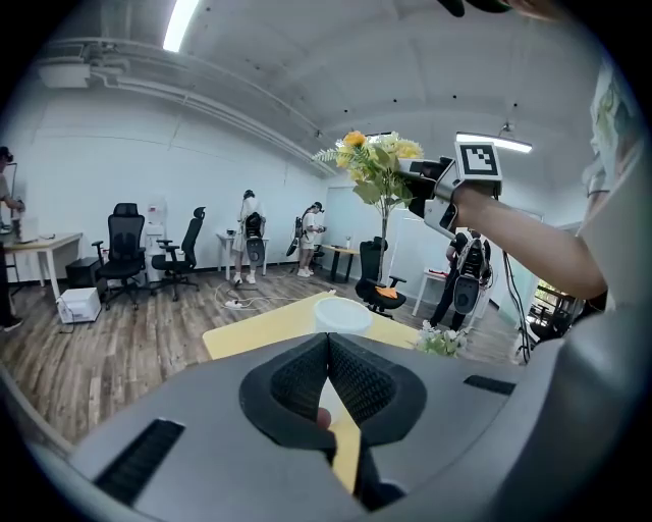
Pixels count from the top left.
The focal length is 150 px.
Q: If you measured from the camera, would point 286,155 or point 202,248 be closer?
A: point 202,248
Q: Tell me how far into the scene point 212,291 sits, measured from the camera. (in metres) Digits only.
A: 2.07
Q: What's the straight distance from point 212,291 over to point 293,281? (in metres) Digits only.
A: 1.56
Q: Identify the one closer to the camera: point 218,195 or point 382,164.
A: point 382,164
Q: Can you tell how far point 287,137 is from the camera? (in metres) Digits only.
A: 3.23
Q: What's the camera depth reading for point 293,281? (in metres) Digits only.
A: 3.18
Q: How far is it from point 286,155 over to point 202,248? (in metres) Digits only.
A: 3.10
